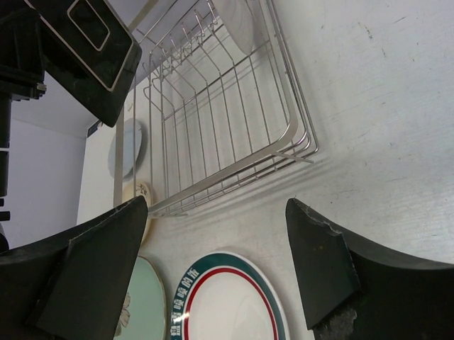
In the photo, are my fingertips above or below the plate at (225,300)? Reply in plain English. In the photo, the fingertips are above the plate at (225,300).
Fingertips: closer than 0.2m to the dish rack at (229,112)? no
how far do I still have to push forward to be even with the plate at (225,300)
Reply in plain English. The along-axis distance from the fingertips to the plate at (225,300) works out to 2.2cm.
